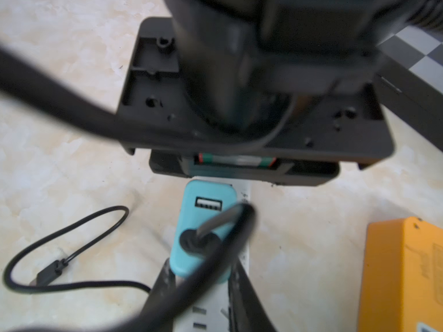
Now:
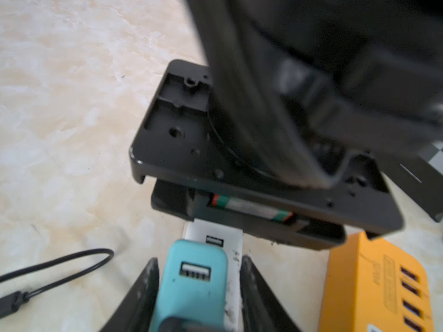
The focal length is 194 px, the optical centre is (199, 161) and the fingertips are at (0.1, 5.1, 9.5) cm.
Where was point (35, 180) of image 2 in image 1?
[52, 201]
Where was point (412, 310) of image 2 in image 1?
out of view
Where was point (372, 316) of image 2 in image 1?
[421, 313]
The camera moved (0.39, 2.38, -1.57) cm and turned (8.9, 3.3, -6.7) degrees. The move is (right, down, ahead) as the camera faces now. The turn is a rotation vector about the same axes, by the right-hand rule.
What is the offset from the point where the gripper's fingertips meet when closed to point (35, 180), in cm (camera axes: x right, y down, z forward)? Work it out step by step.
In image 1: (52, 201)
Lens distortion: small
With the camera's turn undone = (52, 201) rotated by (-8.9, -3.3, 6.7) degrees = (21, 216)
Parallax in y = 216 - 180 = 36 px
Pixels from centre = 216 - 161 = 55 px
Depth = (focal length · move down - pixels from centre · move ahead) / parallax = (194 · 2.38 - 55 · (-1.57)) / 36 = (461.72 - (-86.35)) / 36 = 548.07 / 36 = 15.2 cm
Right of the camera = (x - centre x) · depth / focal length = (35 - 199) · 15.2 / 194 = -12.8 cm
Down from the camera = (y - centre y) · depth / focal length = (180 - 161) · 15.2 / 194 = 1.5 cm
Offset = (right, down, depth) - fingertips = (-12.8, 1.5, 15.2) - (0.1, 5.1, 9.5) = (-12.9, -3.6, 5.7) cm
Between the fingers? no
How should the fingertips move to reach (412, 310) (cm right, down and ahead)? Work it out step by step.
In image 1: out of view, so can't triangulate
Depth by eye ≈ 12.9 cm
Right of the camera ≈ 14.2 cm
Down from the camera ≈ 9.3 cm
Offset = (right, down, depth) - fingertips = (14.2, 9.3, 12.9) - (0.1, 5.1, 9.5) = (14.1, 4.2, 3.4) cm
Between the fingers? no
